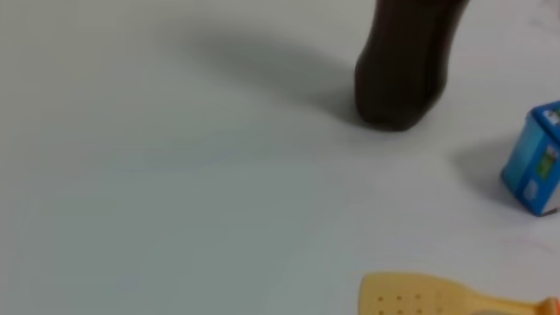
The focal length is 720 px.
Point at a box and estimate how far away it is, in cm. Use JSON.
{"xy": [541, 159], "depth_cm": 46.3}
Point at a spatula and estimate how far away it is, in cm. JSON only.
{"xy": [420, 309], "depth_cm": 43.3}
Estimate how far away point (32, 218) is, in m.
0.487
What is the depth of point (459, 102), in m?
0.554
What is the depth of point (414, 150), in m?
0.521
